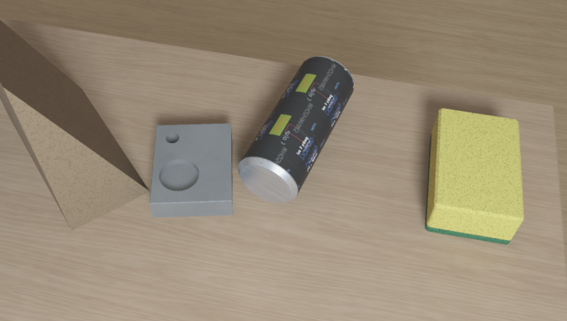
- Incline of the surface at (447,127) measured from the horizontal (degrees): 0°
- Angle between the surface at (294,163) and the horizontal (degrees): 43°
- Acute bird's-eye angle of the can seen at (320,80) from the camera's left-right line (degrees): 65°
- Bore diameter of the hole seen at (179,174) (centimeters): 3 cm
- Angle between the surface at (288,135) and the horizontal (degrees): 9°
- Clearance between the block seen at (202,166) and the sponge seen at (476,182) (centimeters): 16 cm
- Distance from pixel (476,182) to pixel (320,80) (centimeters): 15 cm
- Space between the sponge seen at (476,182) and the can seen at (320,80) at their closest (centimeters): 8 cm
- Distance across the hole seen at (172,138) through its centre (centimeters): 1 cm
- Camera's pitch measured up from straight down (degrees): 37°
